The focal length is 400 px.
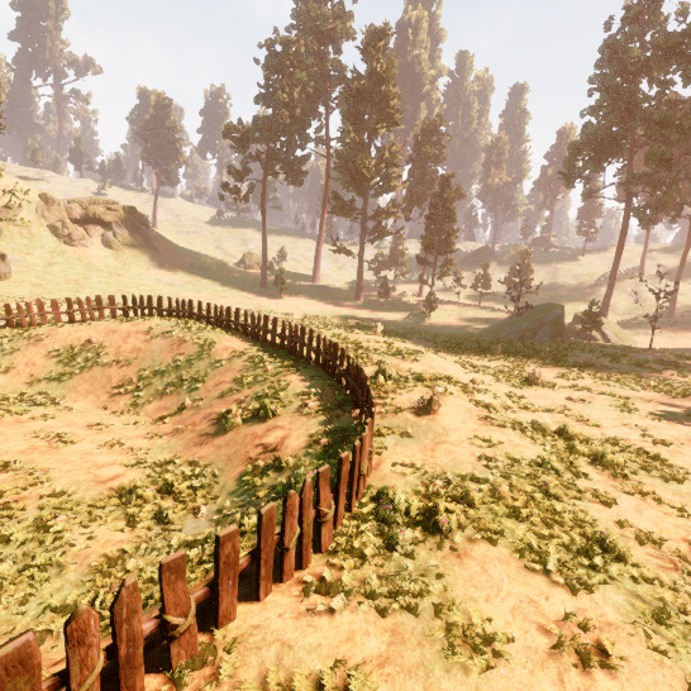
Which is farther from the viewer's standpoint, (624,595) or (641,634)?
(624,595)

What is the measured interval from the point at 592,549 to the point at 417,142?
57955 mm

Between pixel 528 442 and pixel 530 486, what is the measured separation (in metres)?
2.66

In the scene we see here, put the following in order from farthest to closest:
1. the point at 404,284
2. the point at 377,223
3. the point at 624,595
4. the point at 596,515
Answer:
the point at 404,284 > the point at 377,223 > the point at 596,515 > the point at 624,595

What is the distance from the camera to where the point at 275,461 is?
32.6 ft

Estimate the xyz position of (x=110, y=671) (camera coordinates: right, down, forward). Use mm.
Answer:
(-2495, 3469, 4244)

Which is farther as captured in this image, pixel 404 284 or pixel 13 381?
pixel 404 284

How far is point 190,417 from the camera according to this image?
14.0 m

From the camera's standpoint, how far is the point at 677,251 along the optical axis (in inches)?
2839

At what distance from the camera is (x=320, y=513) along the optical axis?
6.08 metres

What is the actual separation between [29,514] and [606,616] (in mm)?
10714

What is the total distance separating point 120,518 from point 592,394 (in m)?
17.8

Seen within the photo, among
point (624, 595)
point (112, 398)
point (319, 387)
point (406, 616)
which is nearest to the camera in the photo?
point (406, 616)

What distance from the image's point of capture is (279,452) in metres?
9.89

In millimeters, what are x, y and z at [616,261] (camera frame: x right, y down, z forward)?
(26121, -8071, 39086)

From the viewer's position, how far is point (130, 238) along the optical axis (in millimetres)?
50246

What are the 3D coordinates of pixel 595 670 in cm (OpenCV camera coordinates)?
(279, 362, 445)

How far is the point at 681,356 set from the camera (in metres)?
28.6

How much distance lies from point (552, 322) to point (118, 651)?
116ft

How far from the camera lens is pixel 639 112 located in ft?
116

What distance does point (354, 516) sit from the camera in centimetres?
716

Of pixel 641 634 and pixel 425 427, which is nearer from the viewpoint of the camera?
pixel 641 634

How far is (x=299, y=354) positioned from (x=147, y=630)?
12628 mm
